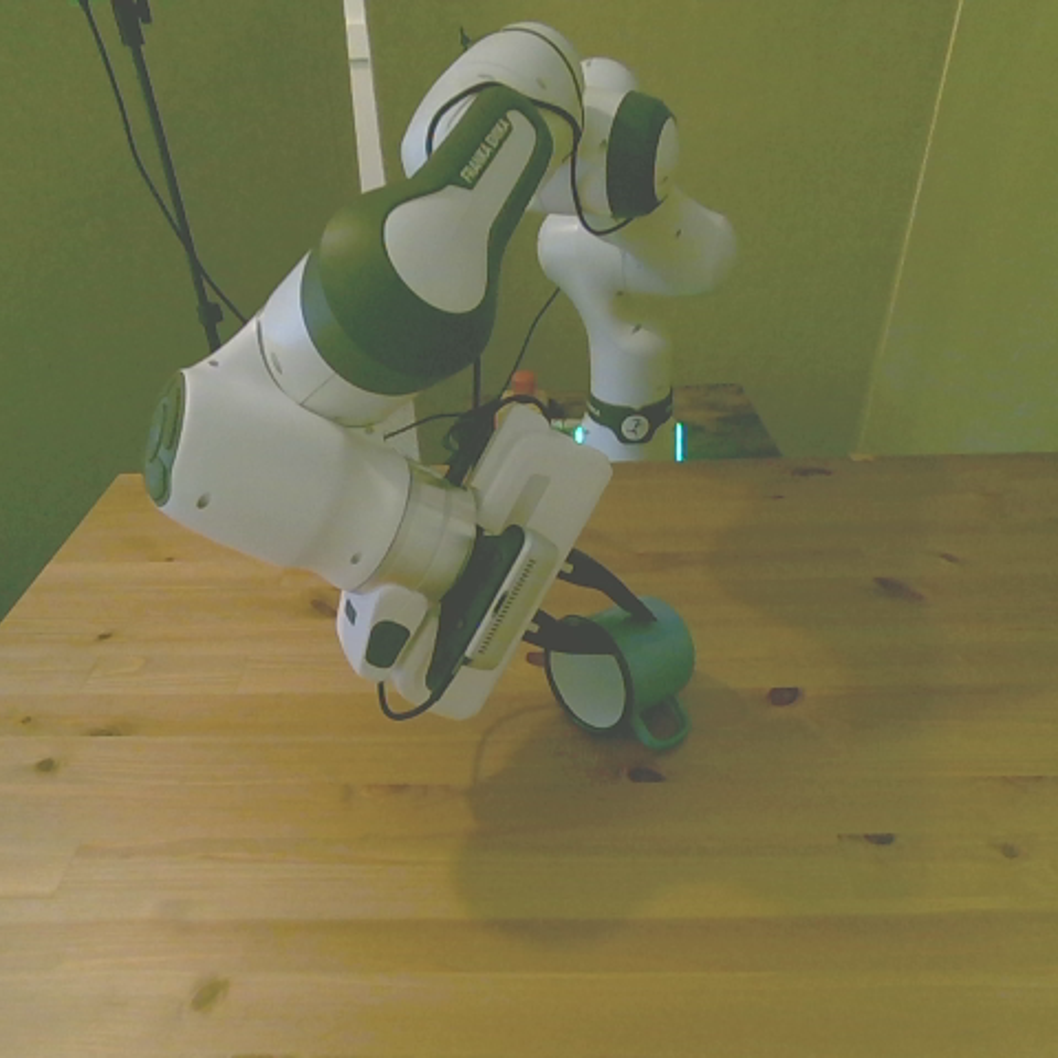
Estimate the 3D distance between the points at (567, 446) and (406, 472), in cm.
10.0
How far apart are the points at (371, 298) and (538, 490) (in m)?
0.170
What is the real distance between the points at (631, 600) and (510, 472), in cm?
14.4
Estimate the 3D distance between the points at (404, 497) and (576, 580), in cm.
14.9
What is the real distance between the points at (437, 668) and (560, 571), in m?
0.102
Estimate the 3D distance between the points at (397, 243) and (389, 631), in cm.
21.9
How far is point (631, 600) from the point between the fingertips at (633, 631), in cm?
3.6
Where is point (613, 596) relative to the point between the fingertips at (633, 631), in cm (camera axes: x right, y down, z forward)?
-1.9, -2.8, -3.3
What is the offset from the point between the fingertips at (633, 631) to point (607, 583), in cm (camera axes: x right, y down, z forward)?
-2.4, -3.7, -3.9
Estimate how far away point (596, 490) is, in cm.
54.1
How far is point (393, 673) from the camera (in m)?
0.527
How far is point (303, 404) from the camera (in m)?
0.481
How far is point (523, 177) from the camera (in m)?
0.524
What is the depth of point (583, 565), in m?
0.567
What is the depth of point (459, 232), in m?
0.441
